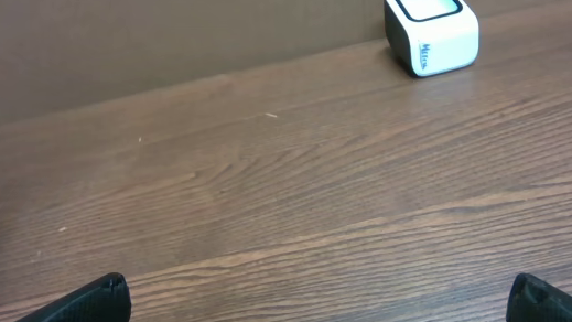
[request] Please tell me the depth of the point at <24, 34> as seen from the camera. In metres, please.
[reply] about 0.58 m
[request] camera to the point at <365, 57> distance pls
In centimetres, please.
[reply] about 53 cm
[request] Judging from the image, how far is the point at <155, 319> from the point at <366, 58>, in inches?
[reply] about 17 in
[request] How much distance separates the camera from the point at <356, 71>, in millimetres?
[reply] about 501 mm
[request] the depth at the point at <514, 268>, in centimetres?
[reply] about 22 cm
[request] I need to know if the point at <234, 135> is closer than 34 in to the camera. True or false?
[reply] true
